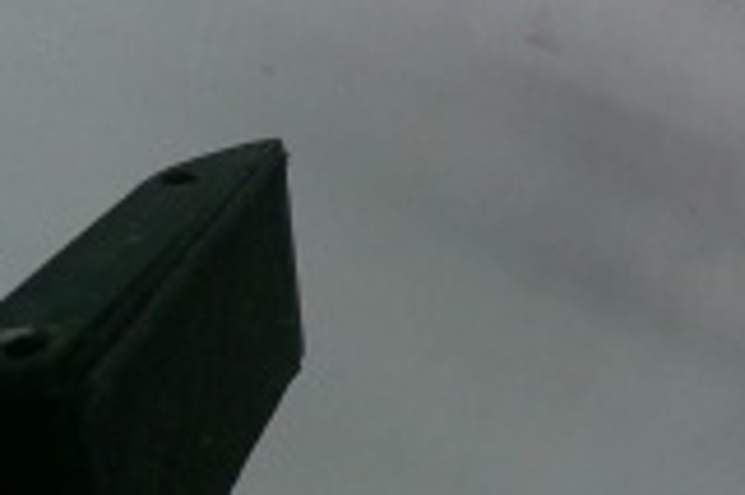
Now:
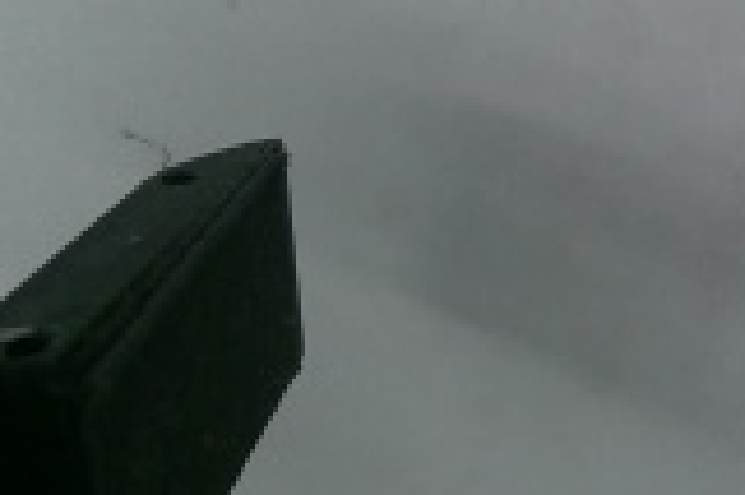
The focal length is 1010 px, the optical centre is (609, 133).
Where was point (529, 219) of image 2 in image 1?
[517, 246]
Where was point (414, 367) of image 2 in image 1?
[420, 373]
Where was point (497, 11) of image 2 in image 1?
[489, 73]
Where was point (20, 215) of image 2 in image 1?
hidden
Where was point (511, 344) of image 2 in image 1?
[502, 352]
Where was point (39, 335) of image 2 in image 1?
on the gripper
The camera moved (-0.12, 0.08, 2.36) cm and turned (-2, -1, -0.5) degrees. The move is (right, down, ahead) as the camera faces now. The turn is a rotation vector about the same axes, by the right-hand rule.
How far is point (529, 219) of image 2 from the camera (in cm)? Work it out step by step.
Same point in image 1: (517, 246)
Lens distortion: small
Corrected for the turn = (517, 246) rotated by (2, 1, 0.5) degrees = (534, 210)
Shift in y = 210 - 219 = -9 px, too small to triangulate
Estimated depth ~ 11.8 cm
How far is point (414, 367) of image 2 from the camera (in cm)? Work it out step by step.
Same point in image 1: (420, 373)
Lens distortion: small
Corrected for the turn = (420, 373) rotated by (2, 1, 0.5) degrees = (438, 334)
Shift in y = 334 - 367 = -33 px
Pixels from centre = 334 - 133 = 201 px
Depth = (focal length * move down - pixels from centre * move ahead) / shift = (1010 * 0.08 - 201 * 2.36) / (-33) = (80.8 - 474.36) / (-33) = -393.56 / (-33) = 11.9 cm
